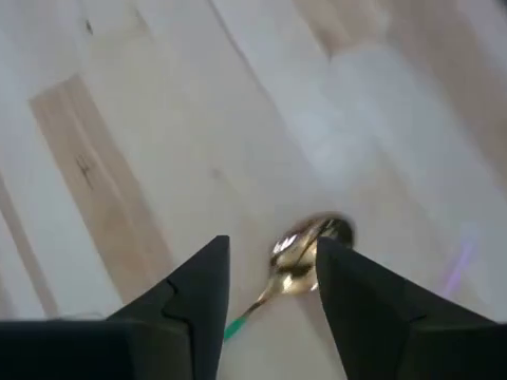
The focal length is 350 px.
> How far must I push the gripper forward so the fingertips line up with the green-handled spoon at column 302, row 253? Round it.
7cm.
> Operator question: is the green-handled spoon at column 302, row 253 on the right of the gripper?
Yes.
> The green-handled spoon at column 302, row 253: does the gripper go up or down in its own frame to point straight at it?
Down.
